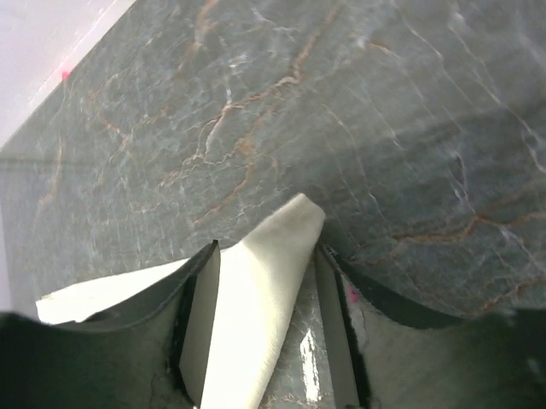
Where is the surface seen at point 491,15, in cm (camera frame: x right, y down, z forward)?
(7.2, -6.2, 10.8)

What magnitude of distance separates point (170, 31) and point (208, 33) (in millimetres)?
43

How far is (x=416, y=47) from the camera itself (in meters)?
0.124

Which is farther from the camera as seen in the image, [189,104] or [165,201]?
[165,201]

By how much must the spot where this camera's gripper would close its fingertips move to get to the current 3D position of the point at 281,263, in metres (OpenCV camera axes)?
(0.006, 0.007, 0.008)

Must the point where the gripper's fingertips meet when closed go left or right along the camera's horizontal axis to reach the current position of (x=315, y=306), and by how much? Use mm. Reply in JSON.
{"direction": "right", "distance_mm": 23}

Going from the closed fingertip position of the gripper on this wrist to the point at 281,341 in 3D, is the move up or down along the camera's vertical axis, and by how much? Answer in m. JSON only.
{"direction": "down", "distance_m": 0.050}

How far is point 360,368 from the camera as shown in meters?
0.076

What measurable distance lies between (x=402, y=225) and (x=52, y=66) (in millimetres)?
382

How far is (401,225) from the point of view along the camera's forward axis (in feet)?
0.430

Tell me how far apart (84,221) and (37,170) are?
16.3 centimetres

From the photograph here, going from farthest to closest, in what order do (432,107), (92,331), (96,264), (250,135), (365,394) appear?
(96,264), (250,135), (432,107), (365,394), (92,331)

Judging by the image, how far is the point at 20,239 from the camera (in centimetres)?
51.1

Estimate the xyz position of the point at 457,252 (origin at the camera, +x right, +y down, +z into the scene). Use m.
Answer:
(0.067, 0.017, 0.118)

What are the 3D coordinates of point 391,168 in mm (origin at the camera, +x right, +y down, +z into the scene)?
(48, -15, 132)

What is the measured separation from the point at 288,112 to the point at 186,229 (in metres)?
0.109

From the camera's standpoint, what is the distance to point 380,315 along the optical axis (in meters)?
0.072

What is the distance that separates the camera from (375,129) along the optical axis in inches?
5.34

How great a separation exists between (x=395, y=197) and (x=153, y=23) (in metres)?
0.211

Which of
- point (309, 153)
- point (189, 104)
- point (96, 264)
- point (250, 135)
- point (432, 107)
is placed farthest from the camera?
point (96, 264)

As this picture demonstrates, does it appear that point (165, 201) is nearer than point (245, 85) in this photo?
No

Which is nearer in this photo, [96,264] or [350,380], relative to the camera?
[350,380]

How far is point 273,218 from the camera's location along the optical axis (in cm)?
16.8

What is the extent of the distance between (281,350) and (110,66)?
0.267 meters

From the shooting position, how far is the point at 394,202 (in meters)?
0.132

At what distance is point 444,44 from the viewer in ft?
0.385

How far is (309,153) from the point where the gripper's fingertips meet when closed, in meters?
0.050
